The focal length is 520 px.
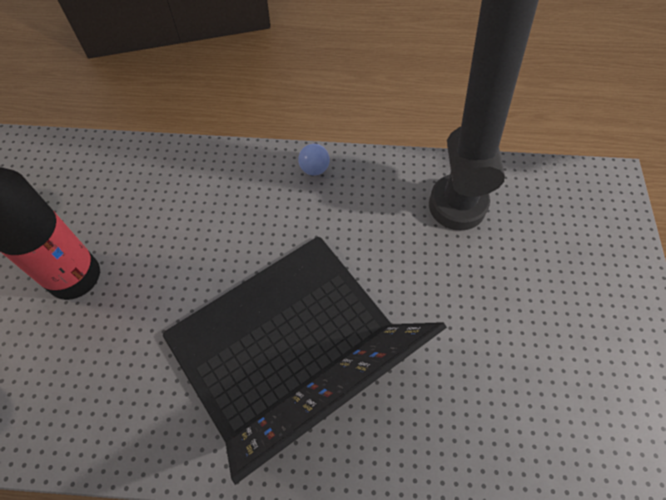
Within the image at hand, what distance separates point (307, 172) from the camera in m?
0.933

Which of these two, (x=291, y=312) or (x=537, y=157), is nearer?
(x=291, y=312)

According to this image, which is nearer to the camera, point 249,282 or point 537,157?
point 249,282

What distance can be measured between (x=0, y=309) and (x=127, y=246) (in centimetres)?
21.7

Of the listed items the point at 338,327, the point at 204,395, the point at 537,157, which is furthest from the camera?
the point at 537,157

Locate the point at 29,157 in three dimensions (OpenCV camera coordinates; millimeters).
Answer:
(-574, -176, 978)

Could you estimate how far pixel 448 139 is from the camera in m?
0.820

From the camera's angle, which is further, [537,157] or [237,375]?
[537,157]

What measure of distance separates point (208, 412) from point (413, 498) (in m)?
0.309

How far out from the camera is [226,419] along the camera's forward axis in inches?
29.10

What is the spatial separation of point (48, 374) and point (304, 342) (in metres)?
0.389

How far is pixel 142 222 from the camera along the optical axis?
0.909 m

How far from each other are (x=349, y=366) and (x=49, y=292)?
49.5cm

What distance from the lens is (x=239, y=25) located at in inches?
89.62

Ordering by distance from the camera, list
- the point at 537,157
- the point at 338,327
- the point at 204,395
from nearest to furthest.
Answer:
the point at 204,395, the point at 338,327, the point at 537,157

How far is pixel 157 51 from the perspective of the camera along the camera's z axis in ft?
7.429

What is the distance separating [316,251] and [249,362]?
0.704 feet

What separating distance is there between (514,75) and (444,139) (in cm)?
143.5

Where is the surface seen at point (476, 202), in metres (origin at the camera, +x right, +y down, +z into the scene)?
(0.244, -0.080, 0.879)

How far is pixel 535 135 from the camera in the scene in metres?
2.037

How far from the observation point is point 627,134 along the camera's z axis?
2038mm

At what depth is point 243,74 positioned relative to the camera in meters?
2.197

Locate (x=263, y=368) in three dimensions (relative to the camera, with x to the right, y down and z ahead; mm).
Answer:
(-104, 177, 773)
